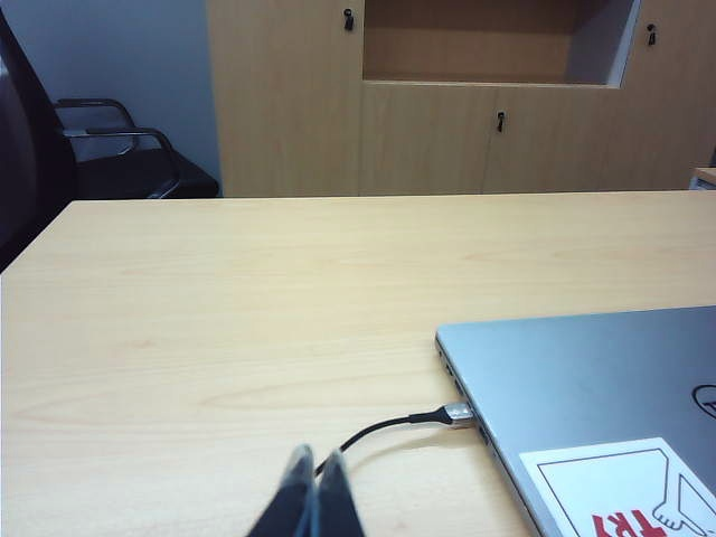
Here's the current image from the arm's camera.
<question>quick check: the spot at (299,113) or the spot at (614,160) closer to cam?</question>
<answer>spot at (299,113)</answer>
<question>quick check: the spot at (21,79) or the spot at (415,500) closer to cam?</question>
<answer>spot at (415,500)</answer>
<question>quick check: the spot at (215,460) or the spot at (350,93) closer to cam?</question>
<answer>spot at (215,460)</answer>
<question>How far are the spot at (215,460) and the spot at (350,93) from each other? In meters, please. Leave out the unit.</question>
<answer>1.69</answer>
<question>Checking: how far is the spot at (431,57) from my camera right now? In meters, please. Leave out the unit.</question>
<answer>2.24</answer>
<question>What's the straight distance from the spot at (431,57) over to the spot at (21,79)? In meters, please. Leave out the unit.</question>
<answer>1.54</answer>
